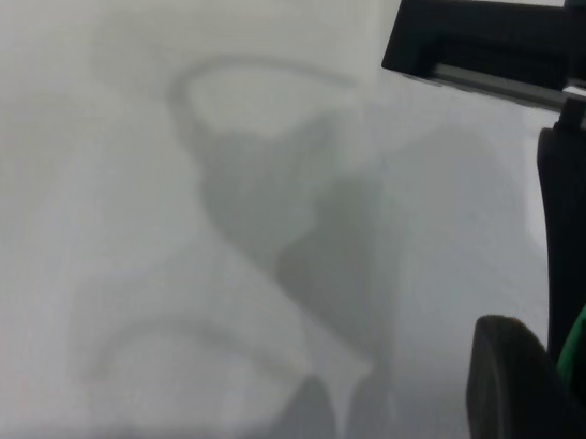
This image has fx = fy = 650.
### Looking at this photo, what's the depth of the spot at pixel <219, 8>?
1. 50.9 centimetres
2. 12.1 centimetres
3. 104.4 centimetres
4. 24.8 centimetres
4.

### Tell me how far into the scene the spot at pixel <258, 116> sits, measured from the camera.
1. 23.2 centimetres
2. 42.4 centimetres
1.

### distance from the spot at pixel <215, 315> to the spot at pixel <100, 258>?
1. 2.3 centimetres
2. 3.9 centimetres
2.

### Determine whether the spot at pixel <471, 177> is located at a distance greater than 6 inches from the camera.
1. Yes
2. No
1.

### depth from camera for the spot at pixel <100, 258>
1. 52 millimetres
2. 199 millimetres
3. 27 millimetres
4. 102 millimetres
2.

